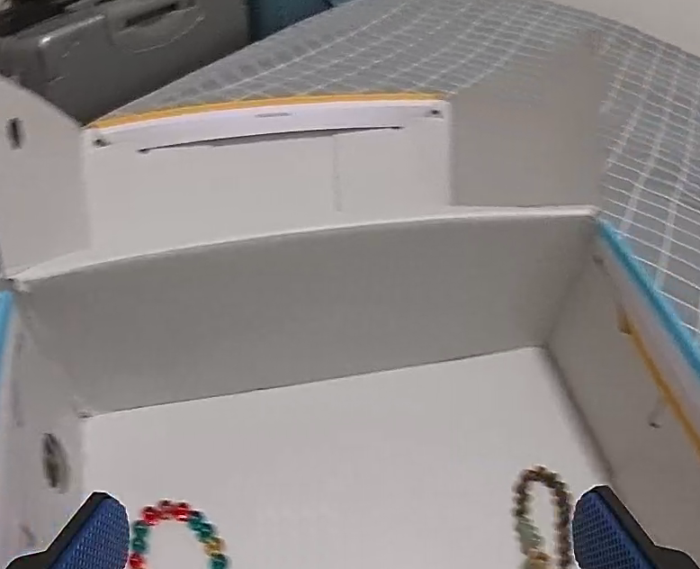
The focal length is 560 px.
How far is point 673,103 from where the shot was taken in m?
0.85

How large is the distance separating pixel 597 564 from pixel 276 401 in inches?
10.71

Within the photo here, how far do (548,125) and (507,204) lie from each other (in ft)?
0.28

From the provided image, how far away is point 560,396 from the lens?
35.6 cm

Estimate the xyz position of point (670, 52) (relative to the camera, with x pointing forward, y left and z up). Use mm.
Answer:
(968, -678, 516)

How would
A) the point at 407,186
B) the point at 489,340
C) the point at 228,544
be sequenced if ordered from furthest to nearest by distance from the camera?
the point at 407,186
the point at 489,340
the point at 228,544

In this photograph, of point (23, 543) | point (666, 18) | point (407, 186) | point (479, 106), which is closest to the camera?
point (23, 543)

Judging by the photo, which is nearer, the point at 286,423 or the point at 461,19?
the point at 286,423

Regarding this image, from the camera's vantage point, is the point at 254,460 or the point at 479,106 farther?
the point at 479,106

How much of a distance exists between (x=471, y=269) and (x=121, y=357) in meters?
0.21

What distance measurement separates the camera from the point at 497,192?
445mm

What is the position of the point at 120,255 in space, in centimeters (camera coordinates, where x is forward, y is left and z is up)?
(25.7, 11.3, 1.6)

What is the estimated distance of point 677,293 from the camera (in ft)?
1.52

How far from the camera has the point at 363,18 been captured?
99.0 cm

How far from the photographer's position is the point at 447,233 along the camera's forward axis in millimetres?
297

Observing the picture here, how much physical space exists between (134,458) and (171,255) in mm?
134

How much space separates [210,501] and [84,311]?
0.13 meters

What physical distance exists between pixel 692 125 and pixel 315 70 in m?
0.64

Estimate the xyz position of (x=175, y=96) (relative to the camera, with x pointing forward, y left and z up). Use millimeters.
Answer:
(702, 235, 261)

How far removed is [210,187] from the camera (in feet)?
1.57

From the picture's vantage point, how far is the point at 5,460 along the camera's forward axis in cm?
19.4

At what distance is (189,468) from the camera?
0.30m

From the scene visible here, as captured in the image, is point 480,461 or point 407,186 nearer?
point 480,461
